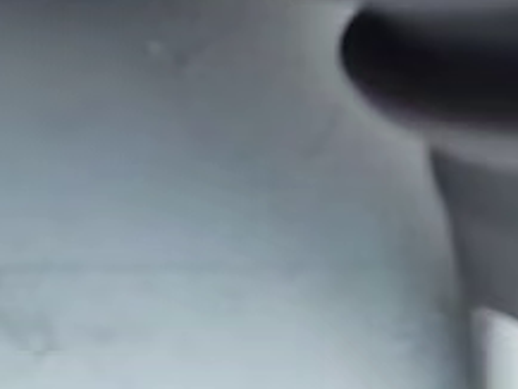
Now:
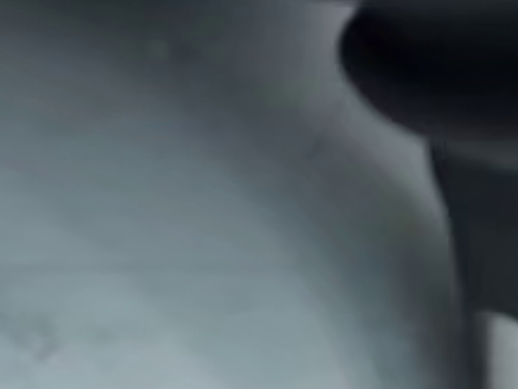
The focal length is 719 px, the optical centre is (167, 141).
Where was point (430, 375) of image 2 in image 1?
moved
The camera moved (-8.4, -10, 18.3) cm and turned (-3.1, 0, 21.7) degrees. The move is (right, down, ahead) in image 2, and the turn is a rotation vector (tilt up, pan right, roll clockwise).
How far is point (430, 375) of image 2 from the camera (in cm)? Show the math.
Same point in image 1: it moved, so can't triangulate
Depth ≈ 8.2 cm
